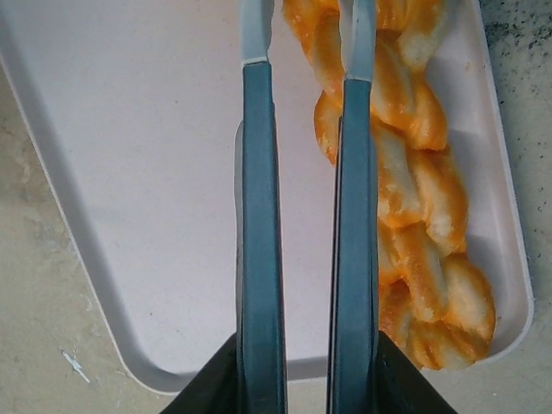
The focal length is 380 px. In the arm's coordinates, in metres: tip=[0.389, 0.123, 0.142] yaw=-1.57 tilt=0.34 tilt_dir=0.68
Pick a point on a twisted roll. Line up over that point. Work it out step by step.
Twisted roll: pixel (419, 193)
Where the gripper would land: (308, 350)
Error right in the picture ≈ 0.031 m
Error up in the picture ≈ 0.024 m
Picture right, in the arm's axes = (cos(yaw), sin(yaw)) = (cos(-1.57), sin(-1.57)) = (0.001, -1.000)
Picture up, in the arm's axes = (-sin(yaw), cos(yaw)) = (1.000, 0.001)
Move = error right × picture right + error up × picture up = 0.031 × (0.001, -1.000) + 0.024 × (1.000, 0.001) = (0.024, -0.031) m
Target = tip + move = (0.389, 0.123) + (0.024, -0.031) = (0.413, 0.092) m
Distance to move = √(0.024² + (-0.031)²) = 0.039 m
Already lined up (within 0.02 m)? 0.039 ≥ 0.02, so no
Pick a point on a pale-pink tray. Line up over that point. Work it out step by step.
Pale-pink tray: pixel (147, 184)
Where the gripper would land: (308, 350)
Error right in the picture ≈ -0.136 m
Error up in the picture ≈ 0.024 m
Picture right, in the arm's axes = (cos(yaw), sin(yaw)) = (cos(-1.57), sin(-1.57)) = (0.001, -1.000)
Picture up, in the arm's axes = (-sin(yaw), cos(yaw)) = (1.000, 0.001)
Move = error right × picture right + error up × picture up = -0.136 × (0.001, -1.000) + 0.024 × (1.000, 0.001) = (0.024, 0.136) m
Target = tip + move = (0.389, 0.123) + (0.024, 0.136) = (0.413, 0.259) m
Distance to move = √(0.024² + 0.136²) = 0.138 m
Already lined up (within 0.02 m)? 0.138 ≥ 0.02, so no
